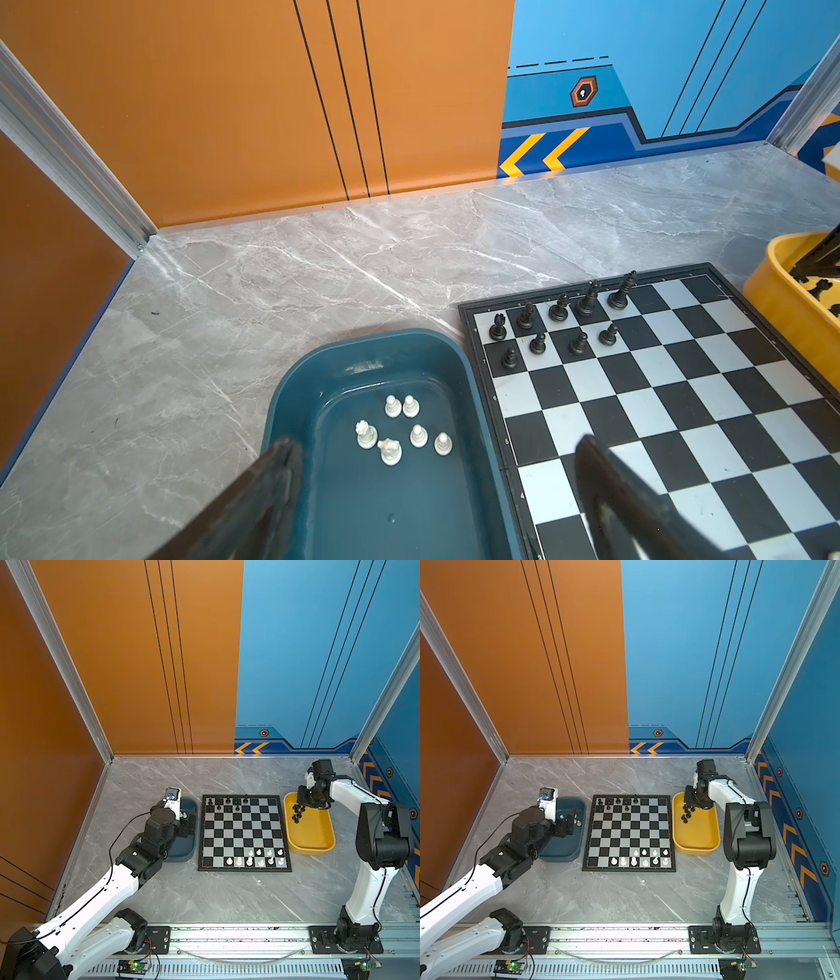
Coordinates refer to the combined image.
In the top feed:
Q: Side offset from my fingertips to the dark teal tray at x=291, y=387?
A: 12.1 centimeters left.
